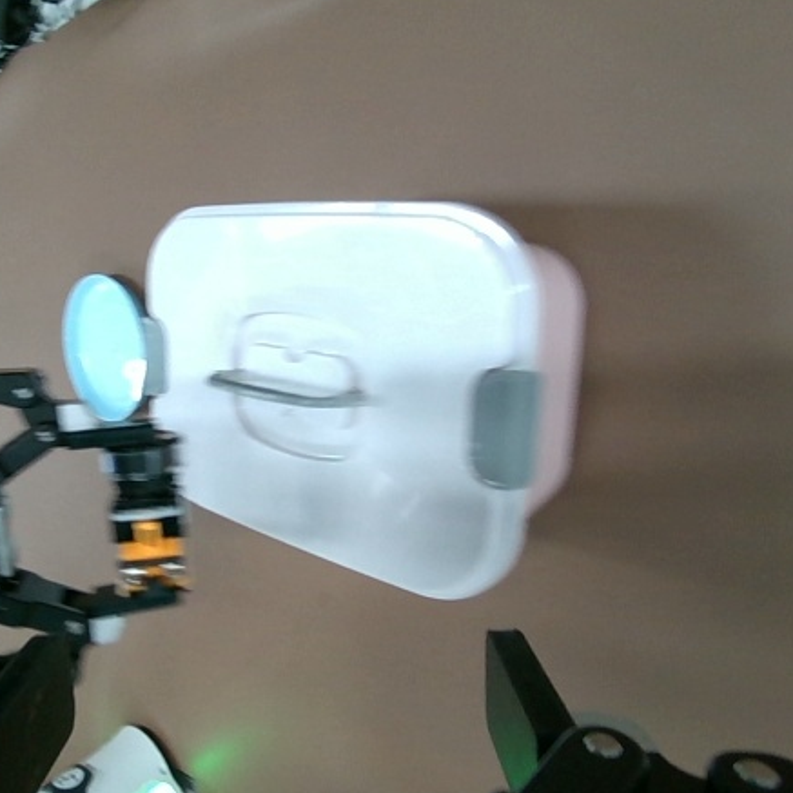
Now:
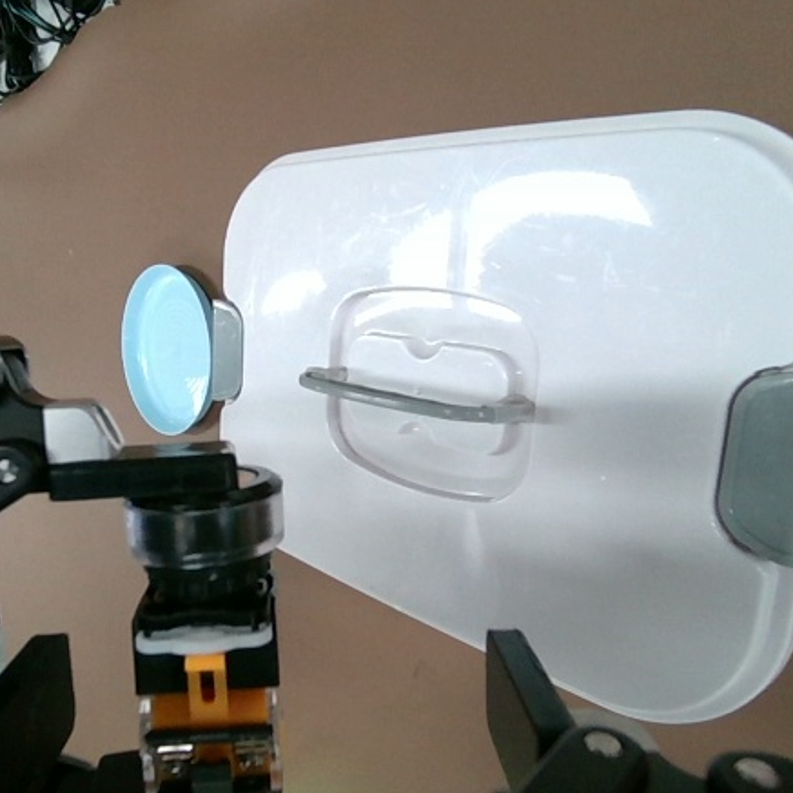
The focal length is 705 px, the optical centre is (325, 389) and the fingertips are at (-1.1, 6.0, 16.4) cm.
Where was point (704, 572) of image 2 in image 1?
[461, 499]
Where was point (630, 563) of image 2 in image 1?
[422, 497]
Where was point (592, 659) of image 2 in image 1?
[401, 561]
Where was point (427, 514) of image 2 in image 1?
[299, 471]
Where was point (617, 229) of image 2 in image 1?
[405, 278]
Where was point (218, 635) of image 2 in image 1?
[154, 511]
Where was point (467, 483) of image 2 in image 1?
[325, 449]
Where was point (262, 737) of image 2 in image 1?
[179, 563]
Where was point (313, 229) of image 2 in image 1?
[217, 266]
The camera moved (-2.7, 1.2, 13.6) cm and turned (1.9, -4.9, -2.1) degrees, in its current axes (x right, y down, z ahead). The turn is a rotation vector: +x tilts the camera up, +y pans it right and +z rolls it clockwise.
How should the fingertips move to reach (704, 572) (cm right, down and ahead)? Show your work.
Same point in image 1: (461, 499)
Lens distortion: small
With the camera's turn undone = (461, 499) rotated by (-1.9, 4.9, 2.1) degrees = (521, 532)
Shift in x = 521 − 704 = -183 px
Pixels from centre = 521 − 325 = 196 px
Depth = (focal length × move right − pixels from centre × move ahead) ÷ shift = (705 × (-2.7) − 196 × 13.6) ÷ (-183) = (-1903.5 − 2665.6) ÷ (-183) = -4569.1 ÷ (-183) = 25.0 cm
Right of the camera ≈ 13.6 cm
Down from the camera ≈ 6.6 cm
From the fingertips = (right, down, depth) − fingertips = (13.6, 6.6, 25.0) − (-1.1, 6.0, 16.4) = (14.7, 0.6, 8.6) cm
Between the fingers? no
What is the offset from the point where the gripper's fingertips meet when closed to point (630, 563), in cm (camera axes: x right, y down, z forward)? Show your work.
Same point in image 1: (422, 497)
Lens distortion: small
With the camera's turn undone = (422, 497) rotated by (-1.9, 4.9, 2.1) degrees = (480, 528)
Shift in x = 480 − 630 = -150 px
Pixels from centre = 480 − 325 = 155 px
Depth = (focal length × move right − pixels from centre × move ahead) ÷ shift = (705 × (-2.7) − 155 × 13.6) ÷ (-150) = (-1903.5 − 2108) ÷ (-150) = -4011.5 ÷ (-150) = 26.7 cm
Right of the camera ≈ 11.7 cm
Down from the camera ≈ 6.7 cm
From the fingertips = (right, down, depth) − fingertips = (11.7, 6.7, 26.7) − (-1.1, 6.0, 16.4) = (12.8, 0.7, 10.3) cm
Between the fingers? no
